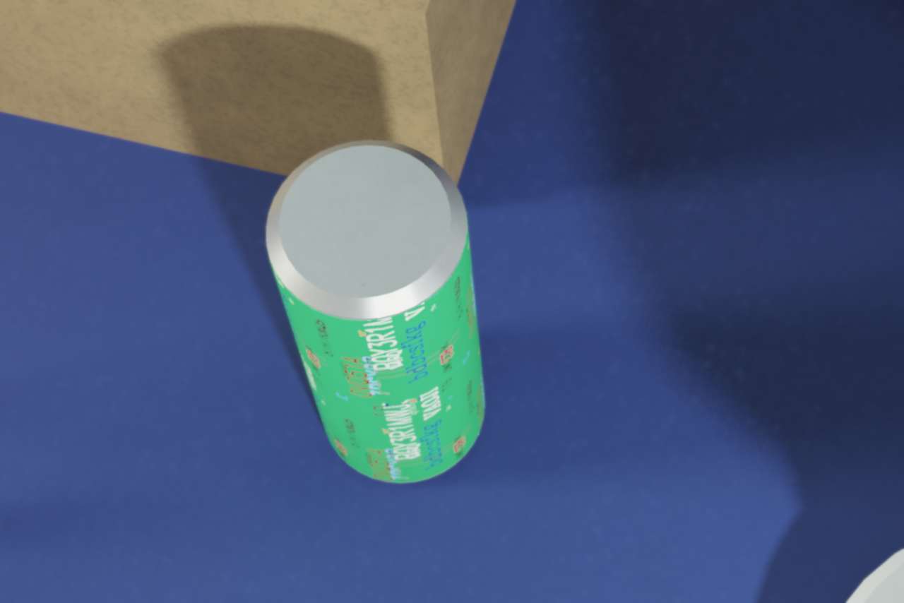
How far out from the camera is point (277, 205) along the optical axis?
1.549 feet

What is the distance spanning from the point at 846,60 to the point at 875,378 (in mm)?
122

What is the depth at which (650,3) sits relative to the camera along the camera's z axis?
0.651 m

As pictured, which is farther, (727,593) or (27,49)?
(27,49)

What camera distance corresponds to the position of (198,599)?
0.564 meters

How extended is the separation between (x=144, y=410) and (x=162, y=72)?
111 mm

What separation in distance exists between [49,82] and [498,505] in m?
0.212

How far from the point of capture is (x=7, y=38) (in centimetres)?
59.4

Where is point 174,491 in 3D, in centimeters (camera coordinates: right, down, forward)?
(-9.0, 6.1, 58.0)

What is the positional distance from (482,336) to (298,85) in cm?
10.4

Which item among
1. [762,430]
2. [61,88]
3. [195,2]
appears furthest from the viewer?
[61,88]

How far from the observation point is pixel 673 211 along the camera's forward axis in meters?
0.614

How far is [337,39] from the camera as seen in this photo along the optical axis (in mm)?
536

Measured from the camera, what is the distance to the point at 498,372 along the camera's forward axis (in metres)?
0.592

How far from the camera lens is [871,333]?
59.1cm

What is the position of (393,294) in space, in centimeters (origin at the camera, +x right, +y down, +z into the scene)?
(-1.5, -0.2, 45.8)

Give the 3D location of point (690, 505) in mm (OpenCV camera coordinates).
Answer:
(76, 65, 569)

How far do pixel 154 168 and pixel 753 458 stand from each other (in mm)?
231

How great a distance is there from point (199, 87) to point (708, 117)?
0.178 metres

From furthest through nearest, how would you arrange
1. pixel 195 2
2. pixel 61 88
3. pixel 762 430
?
pixel 61 88, pixel 762 430, pixel 195 2

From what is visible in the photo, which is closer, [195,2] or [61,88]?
[195,2]

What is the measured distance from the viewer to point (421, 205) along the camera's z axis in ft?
1.535
